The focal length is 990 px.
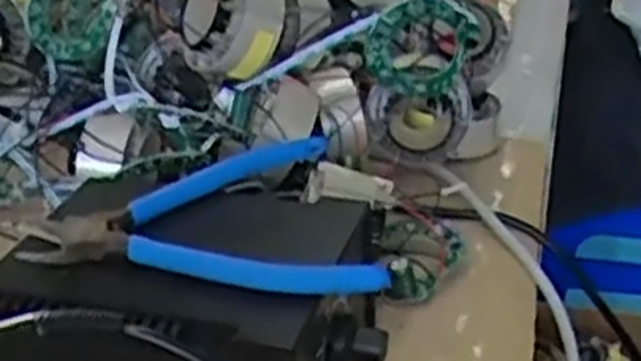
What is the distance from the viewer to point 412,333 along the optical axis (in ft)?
1.660

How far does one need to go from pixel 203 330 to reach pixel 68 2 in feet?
1.466

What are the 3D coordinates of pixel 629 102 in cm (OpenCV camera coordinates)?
(37.0, -9.4, 116.3)

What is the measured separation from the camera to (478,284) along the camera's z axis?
21.41 inches

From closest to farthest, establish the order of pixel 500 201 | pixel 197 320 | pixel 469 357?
pixel 197 320 < pixel 469 357 < pixel 500 201

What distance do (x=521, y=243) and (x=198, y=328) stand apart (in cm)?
26.4

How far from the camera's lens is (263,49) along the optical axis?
56.3 centimetres

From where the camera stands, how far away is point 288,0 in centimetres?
58.9

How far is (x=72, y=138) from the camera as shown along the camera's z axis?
56.6 centimetres

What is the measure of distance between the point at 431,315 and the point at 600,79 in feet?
2.476

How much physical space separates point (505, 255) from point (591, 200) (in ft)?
2.307

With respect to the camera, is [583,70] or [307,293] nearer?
[307,293]

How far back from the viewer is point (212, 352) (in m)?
0.372

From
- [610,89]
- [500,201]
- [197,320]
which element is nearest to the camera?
[197,320]

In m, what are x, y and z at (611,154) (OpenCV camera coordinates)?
(0.356, -0.032, 1.189)

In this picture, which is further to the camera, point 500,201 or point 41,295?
point 500,201

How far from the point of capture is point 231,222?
43.6 cm

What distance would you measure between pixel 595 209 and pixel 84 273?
94.3cm

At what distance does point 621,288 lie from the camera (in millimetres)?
1636

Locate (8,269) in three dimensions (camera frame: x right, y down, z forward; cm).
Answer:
(-12.3, 3.6, 40.1)

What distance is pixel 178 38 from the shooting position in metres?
0.607

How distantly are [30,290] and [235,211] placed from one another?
93 millimetres

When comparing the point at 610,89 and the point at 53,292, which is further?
the point at 610,89
